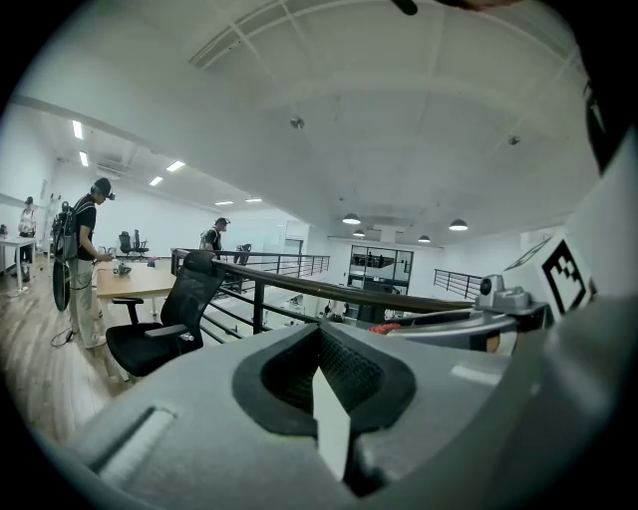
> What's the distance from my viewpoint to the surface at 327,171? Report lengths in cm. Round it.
385 centimeters
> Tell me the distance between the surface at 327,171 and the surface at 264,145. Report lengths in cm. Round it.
197 centimeters
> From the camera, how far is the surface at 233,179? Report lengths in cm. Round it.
216 centimeters
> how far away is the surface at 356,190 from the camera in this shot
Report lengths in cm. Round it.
462 centimeters
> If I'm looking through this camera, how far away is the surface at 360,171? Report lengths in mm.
3654 millimeters
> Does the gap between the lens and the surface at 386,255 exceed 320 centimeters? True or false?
True
